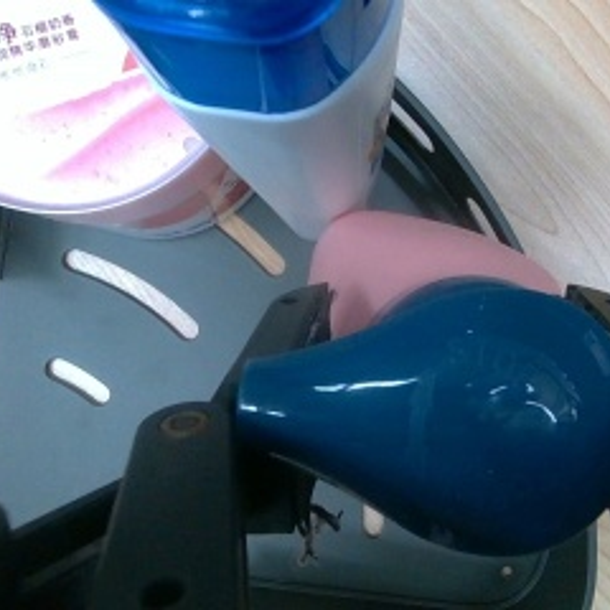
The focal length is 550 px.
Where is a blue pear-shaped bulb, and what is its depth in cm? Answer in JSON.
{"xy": [456, 413], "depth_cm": 7.3}
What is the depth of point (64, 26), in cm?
13.5
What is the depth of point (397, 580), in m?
0.21
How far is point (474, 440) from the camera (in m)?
0.07
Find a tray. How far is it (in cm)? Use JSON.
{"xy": [52, 433], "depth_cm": 20.4}
